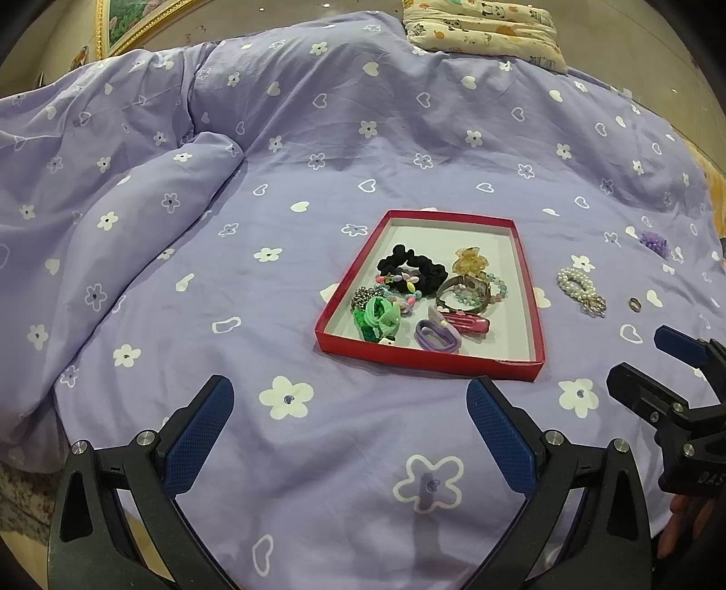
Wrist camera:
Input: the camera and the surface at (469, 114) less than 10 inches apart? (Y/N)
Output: N
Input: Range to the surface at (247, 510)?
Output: 155 millimeters
